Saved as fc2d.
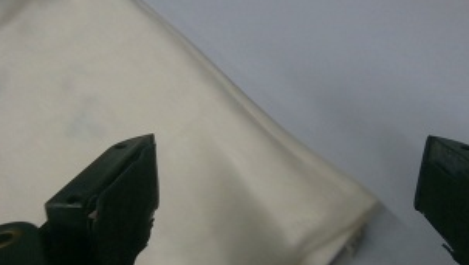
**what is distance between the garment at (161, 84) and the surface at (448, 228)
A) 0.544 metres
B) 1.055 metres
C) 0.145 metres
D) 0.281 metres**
C) 0.145 metres

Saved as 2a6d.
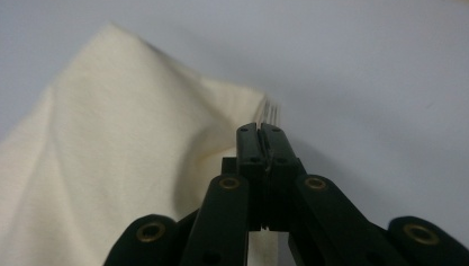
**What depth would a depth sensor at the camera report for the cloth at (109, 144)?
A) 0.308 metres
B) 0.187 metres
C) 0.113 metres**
C) 0.113 metres

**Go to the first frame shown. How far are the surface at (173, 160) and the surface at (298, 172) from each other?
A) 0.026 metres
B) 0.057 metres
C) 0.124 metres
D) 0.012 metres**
B) 0.057 metres

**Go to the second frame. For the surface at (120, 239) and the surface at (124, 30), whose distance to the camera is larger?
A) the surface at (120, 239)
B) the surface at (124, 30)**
B) the surface at (124, 30)

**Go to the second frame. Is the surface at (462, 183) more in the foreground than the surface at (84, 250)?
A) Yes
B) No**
B) No

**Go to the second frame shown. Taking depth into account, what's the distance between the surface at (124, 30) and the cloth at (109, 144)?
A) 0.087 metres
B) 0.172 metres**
A) 0.087 metres

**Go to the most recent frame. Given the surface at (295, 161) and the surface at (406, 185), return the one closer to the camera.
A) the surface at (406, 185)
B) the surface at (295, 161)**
B) the surface at (295, 161)

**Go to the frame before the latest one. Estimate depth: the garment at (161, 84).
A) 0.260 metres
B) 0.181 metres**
B) 0.181 metres

